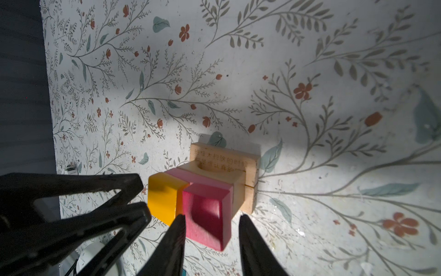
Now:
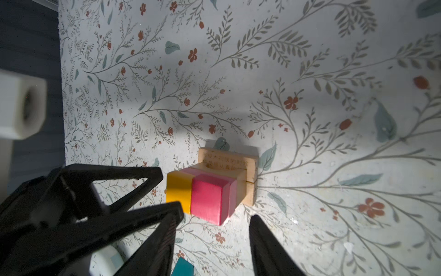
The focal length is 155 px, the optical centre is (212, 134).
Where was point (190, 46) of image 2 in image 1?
[182, 21]
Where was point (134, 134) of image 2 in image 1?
[122, 126]
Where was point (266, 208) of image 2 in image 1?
[267, 216]
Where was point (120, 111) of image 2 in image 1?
[107, 100]
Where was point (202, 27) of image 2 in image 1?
out of view
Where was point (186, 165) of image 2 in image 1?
[177, 162]
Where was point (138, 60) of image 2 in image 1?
[123, 41]
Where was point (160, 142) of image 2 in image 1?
[149, 135]
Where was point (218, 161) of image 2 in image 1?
[212, 160]
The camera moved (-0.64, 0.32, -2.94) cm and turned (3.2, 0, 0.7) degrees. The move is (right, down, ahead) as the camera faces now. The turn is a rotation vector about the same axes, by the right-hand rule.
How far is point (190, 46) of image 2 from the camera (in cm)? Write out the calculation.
Same point in image 1: (182, 21)
Lens distortion: small, but non-square pixels can throw off triangulation
Depth by eye: about 21.7 cm
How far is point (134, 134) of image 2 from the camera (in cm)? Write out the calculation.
Same point in image 1: (122, 126)
Lens distortion: small
Corrected for the turn = (122, 126) rotated by (-3.2, 0, -0.7) degrees = (122, 136)
Parallax in x = 122 - 134 = -12 px
Pixels from centre = 122 - 212 = -90 px
Depth = (focal length * move right - pixels from centre * move ahead) / parallax = (155 * (-0.64) - (-90) * (-2.94)) / (-12) = (-99.2 - 264.6) / (-12) = -363.8 / (-12) = 30.3 cm
